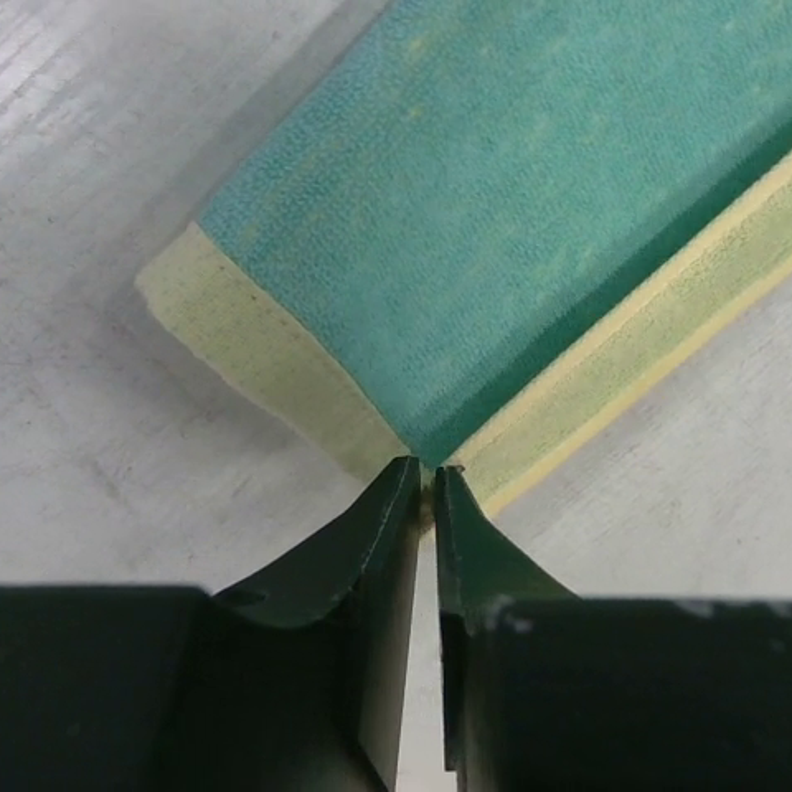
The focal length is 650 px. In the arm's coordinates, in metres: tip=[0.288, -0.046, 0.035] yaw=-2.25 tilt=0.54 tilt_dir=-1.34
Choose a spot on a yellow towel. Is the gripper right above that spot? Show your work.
Yellow towel: at (550, 215)
Spot straight below the gripper: (404, 442)
Gap right in the image ≈ 0.036 m
Gap up in the image ≈ 0.054 m
Image right, in the arm's axes = (cos(yaw), sin(yaw)) = (cos(-2.25), sin(-2.25)) = (-0.628, -0.778)
Image up, in the arm's axes = (-sin(yaw), cos(yaw)) = (0.778, -0.628)
Move = gap right · image right + gap up · image up = 0.036 · (-0.628, -0.778) + 0.054 · (0.778, -0.628) = (0.019, -0.062) m
New position = tip + move = (0.288, -0.046) + (0.019, -0.062) = (0.307, -0.108) m
Length of the move = √(0.019² + (-0.062)²) = 0.065 m
Lined up (within 0.02 m)? 0.065 ≥ 0.02, so no
